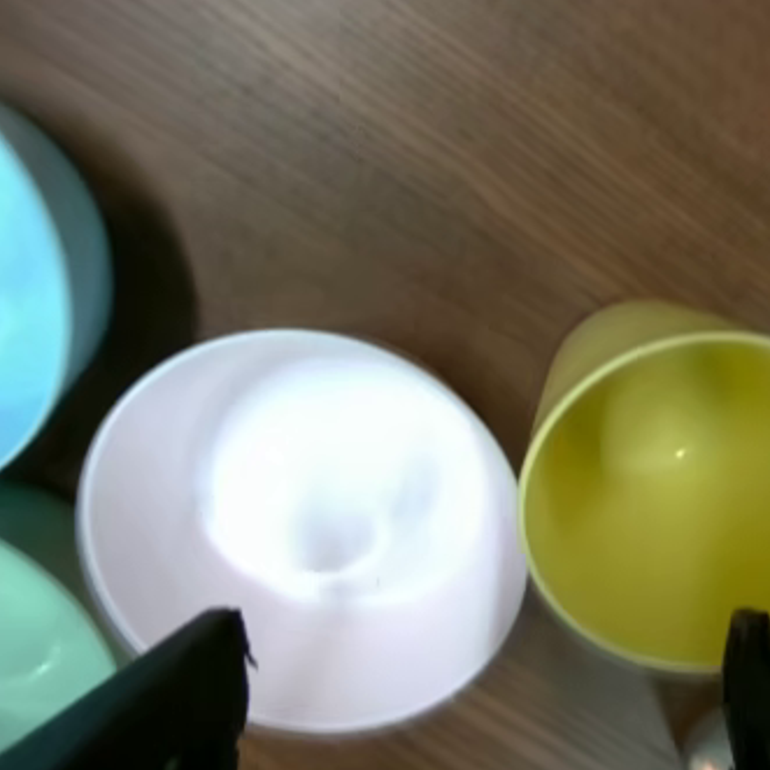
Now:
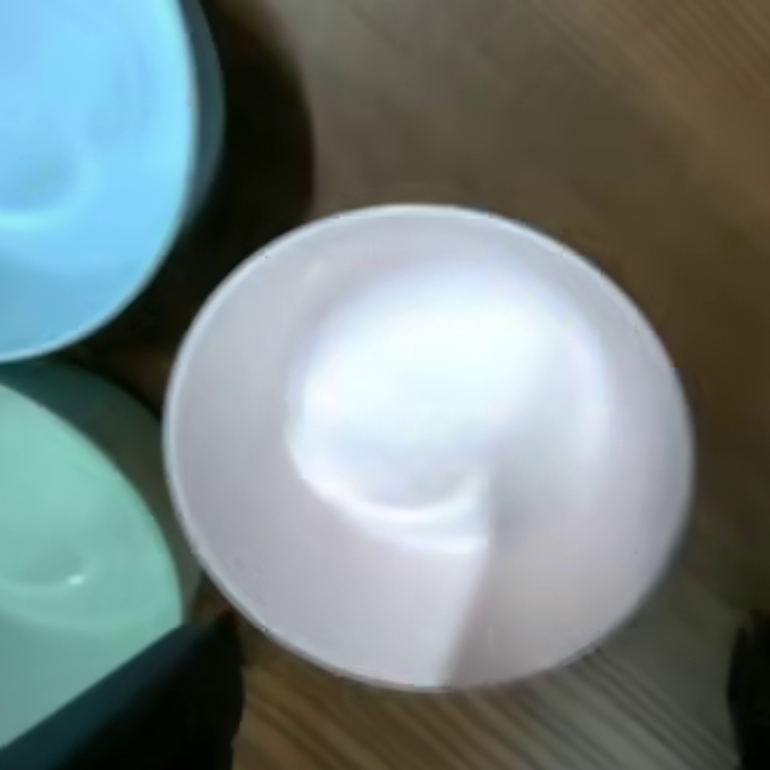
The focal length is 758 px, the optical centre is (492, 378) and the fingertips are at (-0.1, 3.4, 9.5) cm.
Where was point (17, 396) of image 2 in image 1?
out of view
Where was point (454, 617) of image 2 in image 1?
[384, 662]
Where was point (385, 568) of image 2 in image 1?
[314, 629]
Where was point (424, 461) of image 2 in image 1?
[330, 529]
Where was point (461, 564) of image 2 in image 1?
[380, 613]
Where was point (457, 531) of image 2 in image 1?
[369, 585]
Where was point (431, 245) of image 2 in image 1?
[291, 352]
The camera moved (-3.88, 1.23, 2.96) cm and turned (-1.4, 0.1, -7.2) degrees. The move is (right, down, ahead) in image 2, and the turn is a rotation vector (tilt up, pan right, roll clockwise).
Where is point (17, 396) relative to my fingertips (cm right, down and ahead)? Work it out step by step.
Match in image 1: out of view, so can't triangulate
Depth ≈ 18.8 cm
Right of the camera = (x - centre x) * depth / focal length = (17 - 492) * 18.8 / 758 = -11.8 cm
Down from the camera = (y - centre y) * depth / focal length = (396 - 378) * 18.8 / 758 = 0.4 cm
From the fingertips = (right, down, depth) - fingertips = (-11.8, 0.4, 18.8) - (-0.1, 3.4, 9.5) = (-11.7, -3.0, 9.3) cm
Between the fingers? no
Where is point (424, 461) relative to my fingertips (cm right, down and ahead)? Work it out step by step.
Match in image 1: (330, 529)
Lens distortion: small
Without the rotation = (330, 529) rotated by (1.4, -0.1, 7.2) degrees = (313, 488)
Parallax in x = 313 - 424 = -111 px
Pixels from centre = 313 - 492 = -179 px
Depth = (focal length * move right - pixels from centre * move ahead) / parallax = (758 * (-3.88) - (-179) * 2.96) / (-111) = (-2941.04 - (-529.84)) / (-111) = -2411.2 / (-111) = 21.7 cm
Right of the camera = (x - centre x) * depth / focal length = (424 - 492) * 21.7 / 758 = -1.9 cm
Down from the camera = (y - centre y) * depth / focal length = (461 - 378) * 21.7 / 758 = 2.4 cm
From the fingertips = (right, down, depth) - fingertips = (-1.9, 2.4, 21.7) - (-0.1, 3.4, 9.5) = (-1.8, -1.0, 12.2) cm
Between the fingers? no
